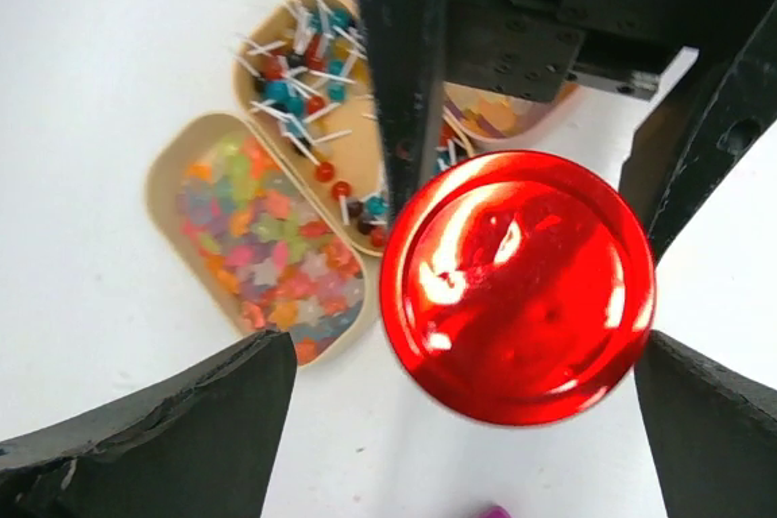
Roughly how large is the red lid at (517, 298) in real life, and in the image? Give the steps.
Actual size ≈ 6.1 cm
Opposite edges: (517, 151), (517, 424)
Size in pixels = 424 - 151 = 273 px
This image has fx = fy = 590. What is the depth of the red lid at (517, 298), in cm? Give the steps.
Depth = focal length · actual size / size in pixels = 590 · 6.1 / 273 = 13.2 cm
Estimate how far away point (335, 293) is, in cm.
39.3
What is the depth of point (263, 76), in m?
0.412
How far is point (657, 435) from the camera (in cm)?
13.3
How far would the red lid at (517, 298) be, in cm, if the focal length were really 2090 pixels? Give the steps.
Depth = focal length · actual size / size in pixels = 2090 · 6.1 / 273 = 46.7 cm
